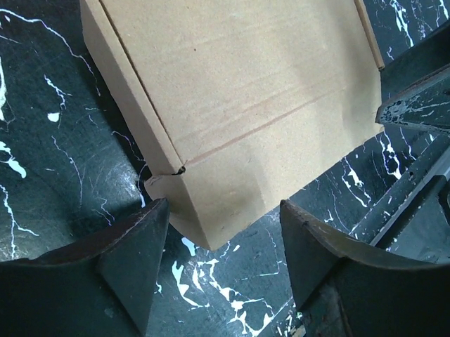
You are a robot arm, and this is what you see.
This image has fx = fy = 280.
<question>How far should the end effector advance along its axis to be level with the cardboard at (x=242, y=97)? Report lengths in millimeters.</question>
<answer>44 mm</answer>
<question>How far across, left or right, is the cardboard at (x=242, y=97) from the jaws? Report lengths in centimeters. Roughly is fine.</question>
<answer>right 1 cm</answer>
